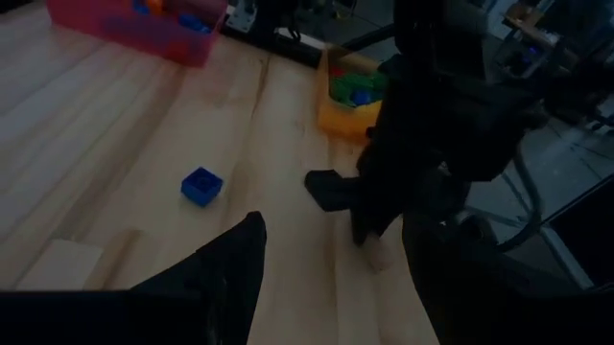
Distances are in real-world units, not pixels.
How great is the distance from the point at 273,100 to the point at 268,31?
215 millimetres

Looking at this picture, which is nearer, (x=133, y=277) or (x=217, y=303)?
(x=217, y=303)

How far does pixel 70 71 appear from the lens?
42.3 centimetres

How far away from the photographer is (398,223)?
452 mm

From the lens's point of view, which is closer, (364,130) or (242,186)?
(242,186)

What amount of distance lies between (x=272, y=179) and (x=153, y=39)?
0.320 m

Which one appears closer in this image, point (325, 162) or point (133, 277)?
point (133, 277)

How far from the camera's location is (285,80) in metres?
0.623

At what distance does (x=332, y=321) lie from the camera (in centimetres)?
31.4

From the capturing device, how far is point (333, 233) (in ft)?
1.298

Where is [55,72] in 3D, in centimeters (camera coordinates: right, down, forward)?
(-34.0, -13.8, 41.1)

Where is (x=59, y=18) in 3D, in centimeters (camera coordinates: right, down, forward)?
(-38.8, -24.4, 47.8)

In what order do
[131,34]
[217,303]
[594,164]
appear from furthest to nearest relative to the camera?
[594,164] > [131,34] > [217,303]

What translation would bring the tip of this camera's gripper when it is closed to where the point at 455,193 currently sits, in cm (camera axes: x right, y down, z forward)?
(12.8, -0.2, 18.4)

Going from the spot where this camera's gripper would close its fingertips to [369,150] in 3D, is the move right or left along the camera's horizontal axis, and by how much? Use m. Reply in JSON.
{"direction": "right", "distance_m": 0.053}

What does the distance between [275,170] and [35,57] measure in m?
0.358

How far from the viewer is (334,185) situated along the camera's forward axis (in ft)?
1.054

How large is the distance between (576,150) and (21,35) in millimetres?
4294

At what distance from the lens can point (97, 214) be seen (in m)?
0.301

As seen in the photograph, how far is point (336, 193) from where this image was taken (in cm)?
31.4

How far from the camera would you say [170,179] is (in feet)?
1.186

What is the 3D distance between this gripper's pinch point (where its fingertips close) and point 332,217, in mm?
307

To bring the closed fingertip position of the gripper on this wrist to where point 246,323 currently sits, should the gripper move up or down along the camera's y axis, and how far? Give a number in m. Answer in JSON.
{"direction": "down", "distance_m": 0.022}

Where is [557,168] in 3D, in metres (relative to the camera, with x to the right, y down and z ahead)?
(2.347, -0.069, 2.900)

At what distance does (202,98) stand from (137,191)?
20.8cm

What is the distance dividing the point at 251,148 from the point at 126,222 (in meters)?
0.195

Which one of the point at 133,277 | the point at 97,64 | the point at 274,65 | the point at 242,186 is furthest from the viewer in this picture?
the point at 274,65
